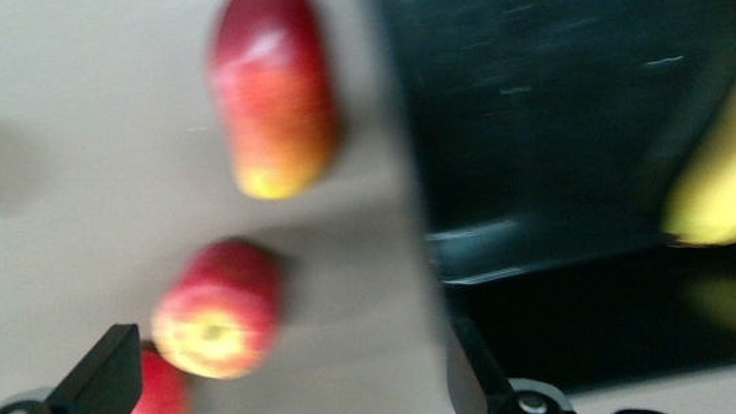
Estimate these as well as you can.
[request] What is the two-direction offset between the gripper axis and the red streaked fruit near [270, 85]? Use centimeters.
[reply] You'd move 1.9 centimeters to the left and 7.9 centimeters up.
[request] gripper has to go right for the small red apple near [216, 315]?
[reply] nope
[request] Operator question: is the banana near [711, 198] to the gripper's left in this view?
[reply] nope
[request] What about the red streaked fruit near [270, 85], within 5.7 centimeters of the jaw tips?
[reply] nope
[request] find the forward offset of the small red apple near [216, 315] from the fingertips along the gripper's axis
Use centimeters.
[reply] 11.3 centimeters.
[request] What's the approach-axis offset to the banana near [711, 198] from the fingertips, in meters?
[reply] Roughly 0.122 meters ahead of the tips.
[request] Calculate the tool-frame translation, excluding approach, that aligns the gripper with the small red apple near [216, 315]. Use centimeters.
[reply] The alignment correction needed for the small red apple near [216, 315] in gripper coordinates is 5.1 centimeters to the left and 4.5 centimeters down.
